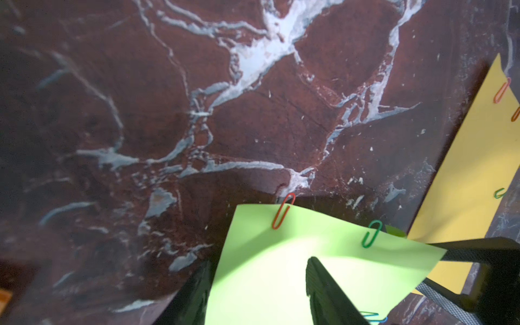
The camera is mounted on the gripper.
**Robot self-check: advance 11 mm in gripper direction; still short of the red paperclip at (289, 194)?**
Yes

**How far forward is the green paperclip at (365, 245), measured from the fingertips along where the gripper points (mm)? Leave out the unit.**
26

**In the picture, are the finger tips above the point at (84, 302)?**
Yes

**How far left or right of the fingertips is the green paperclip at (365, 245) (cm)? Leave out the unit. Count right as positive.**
7.4

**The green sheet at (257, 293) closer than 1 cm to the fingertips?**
No

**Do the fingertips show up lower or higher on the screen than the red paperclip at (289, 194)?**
Lower

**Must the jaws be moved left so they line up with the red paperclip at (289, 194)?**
No

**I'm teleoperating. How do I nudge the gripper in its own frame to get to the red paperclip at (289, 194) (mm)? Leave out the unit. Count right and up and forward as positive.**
18, 22, 26

